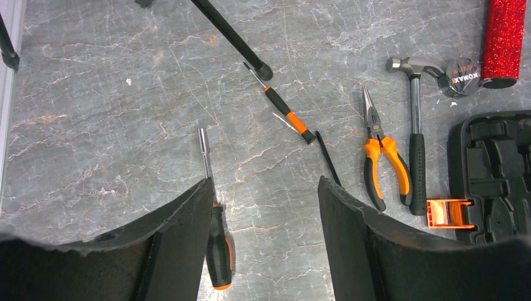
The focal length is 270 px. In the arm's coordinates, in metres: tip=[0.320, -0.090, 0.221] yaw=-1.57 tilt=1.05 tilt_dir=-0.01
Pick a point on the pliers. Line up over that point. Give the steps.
Pliers: pixel (372, 150)
Where the gripper would land: (263, 193)
Offset right in the picture ~ 0.138 m
Offset up in the picture ~ 0.053 m
Picture right, in the arm's axes = (cos(yaw), sin(yaw)) = (cos(-1.57), sin(-1.57)) = (0.001, -1.000)
Picture up, in the arm's axes = (-sin(yaw), cos(yaw)) = (1.000, 0.001)
Move = offset right * picture right + offset up * picture up = 0.138 * (0.001, -1.000) + 0.053 * (1.000, 0.001) = (0.053, -0.138) m
New position = tip + move = (0.320, -0.090) + (0.053, -0.138) = (0.373, -0.228) m
Length of the move = sqrt(0.053**2 + (-0.138)**2) = 0.148 m
Lined up to begin with (within 0.02 m)? 0.148 >= 0.02, so no
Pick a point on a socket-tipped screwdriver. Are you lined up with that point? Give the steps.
Socket-tipped screwdriver: pixel (216, 244)
Where the gripper would land: (263, 193)
Offset right in the picture ~ -0.056 m
Offset up in the picture ~ -0.061 m
Picture right, in the arm's axes = (cos(yaw), sin(yaw)) = (cos(-1.57), sin(-1.57)) = (0.001, -1.000)
Picture up, in the arm's axes = (-sin(yaw), cos(yaw)) = (1.000, 0.001)
Move = offset right * picture right + offset up * picture up = -0.056 * (0.001, -1.000) + (-0.061) * (1.000, 0.001) = (-0.061, 0.056) m
New position = tip + move = (0.320, -0.090) + (-0.061, 0.056) = (0.259, -0.034) m
Length of the move = sqrt((-0.061)**2 + 0.056**2) = 0.083 m
Lined up (within 0.02 m)? 0.083 >= 0.02, so no
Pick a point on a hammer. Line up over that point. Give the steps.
Hammer: pixel (416, 138)
Where the gripper would land: (263, 193)
Offset right in the picture ~ 0.200 m
Offset up in the picture ~ 0.070 m
Picture right, in the arm's axes = (cos(yaw), sin(yaw)) = (cos(-1.57), sin(-1.57)) = (0.001, -1.000)
Picture up, in the arm's axes = (-sin(yaw), cos(yaw)) = (1.000, 0.001)
Move = offset right * picture right + offset up * picture up = 0.200 * (0.001, -1.000) + 0.070 * (1.000, 0.001) = (0.070, -0.200) m
New position = tip + move = (0.320, -0.090) + (0.070, -0.200) = (0.390, -0.290) m
Length of the move = sqrt(0.070**2 + (-0.200)**2) = 0.212 m
Lined up to begin with (within 0.02 m)? 0.212 >= 0.02, so no
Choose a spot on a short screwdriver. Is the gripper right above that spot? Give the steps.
Short screwdriver: pixel (285, 113)
Where the gripper would land: (263, 193)
Offset right in the picture ~ 0.028 m
Offset up in the picture ~ 0.104 m
Picture right, in the arm's axes = (cos(yaw), sin(yaw)) = (cos(-1.57), sin(-1.57)) = (0.001, -1.000)
Picture up, in the arm's axes = (-sin(yaw), cos(yaw)) = (1.000, 0.001)
Move = offset right * picture right + offset up * picture up = 0.028 * (0.001, -1.000) + 0.104 * (1.000, 0.001) = (0.104, -0.028) m
New position = tip + move = (0.320, -0.090) + (0.104, -0.028) = (0.424, -0.118) m
Length of the move = sqrt(0.104**2 + (-0.028)**2) = 0.108 m
Lined up (within 0.02 m)? 0.108 >= 0.02, so no
